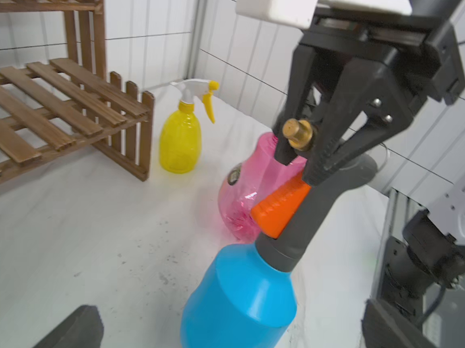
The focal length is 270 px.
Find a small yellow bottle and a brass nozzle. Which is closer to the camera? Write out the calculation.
Small yellow bottle: pixel (180, 139), depth ≈ 51.0 cm
Brass nozzle: pixel (297, 132), depth ≈ 18.7 cm
Depths: 18.7 < 51.0
Answer: brass nozzle
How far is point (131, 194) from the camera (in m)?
0.482
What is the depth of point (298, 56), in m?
0.202
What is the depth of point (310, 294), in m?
0.433
